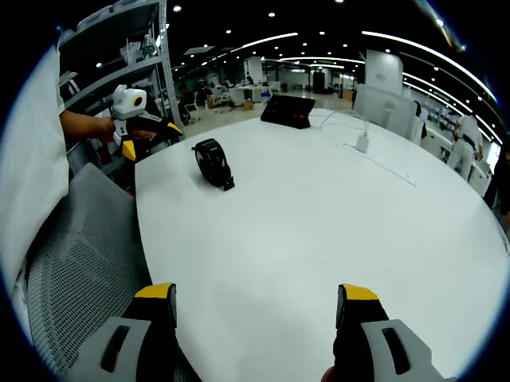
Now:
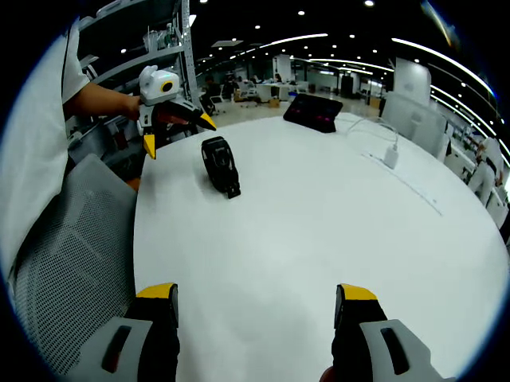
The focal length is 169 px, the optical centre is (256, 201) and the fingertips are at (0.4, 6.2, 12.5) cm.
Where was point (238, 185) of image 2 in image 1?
[232, 179]
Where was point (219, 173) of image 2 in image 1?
[213, 170]
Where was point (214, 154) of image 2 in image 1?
[209, 154]
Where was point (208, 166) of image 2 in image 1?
[202, 165]
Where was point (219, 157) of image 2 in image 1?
[214, 156]
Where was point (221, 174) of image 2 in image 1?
[216, 171]
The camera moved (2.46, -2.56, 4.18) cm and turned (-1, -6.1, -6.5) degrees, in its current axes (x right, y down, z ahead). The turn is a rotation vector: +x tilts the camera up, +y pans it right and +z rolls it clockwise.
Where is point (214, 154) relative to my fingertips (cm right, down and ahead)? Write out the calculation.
Same point in image 1: (209, 154)
Lens distortion: small
With the camera's turn undone = (209, 154) rotated by (1, 6.1, 6.5) degrees = (233, 148)
Disparity in x = 233 - 214 = 19 px
Pixels from centre = 233 - 256 = -23 px
Depth = (focal length * move right - pixels from centre * move ahead) / disparity = (169 * 2.46 - (-23) * 4.18) / 19 = (415.74 - (-96.14)) / 19 = 511.88 / 19 = 26.9 cm
Right of the camera ~ -7.0 cm
Down from the camera ~ -7.8 cm
From the fingertips = (right, down, depth) - fingertips = (-7.0, -7.8, 26.9) - (0.4, 6.2, 12.5) = (-7.4, -14.0, 14.4) cm
Is that point where the fingertips would close? no
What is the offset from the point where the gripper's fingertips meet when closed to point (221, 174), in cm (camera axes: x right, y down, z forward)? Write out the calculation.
Same point in image 1: (216, 171)
Lens distortion: small
With the camera's turn undone = (216, 171) rotated by (1, 6.1, 6.5) degrees = (238, 165)
Disparity in x = 238 - 221 = 17 px
Pixels from centre = 238 - 256 = -18 px
Depth = (focal length * move right - pixels from centre * move ahead) / disparity = (169 * 2.46 - (-18) * 4.18) / 17 = (415.74 - (-75.24)) / 17 = 490.98 / 17 = 28.9 cm
Right of the camera = (x - centre x) * depth / focal length = (221 - 256) * 28.9 / 169 = -6.0 cm
Down from the camera = (y - centre y) * depth / focal length = (174 - 201) * 28.9 / 169 = -4.6 cm
From the fingertips = (right, down, depth) - fingertips = (-6.0, -4.6, 28.9) - (0.4, 6.2, 12.5) = (-6.4, -10.8, 16.4) cm
Is that point where the fingertips would close? no
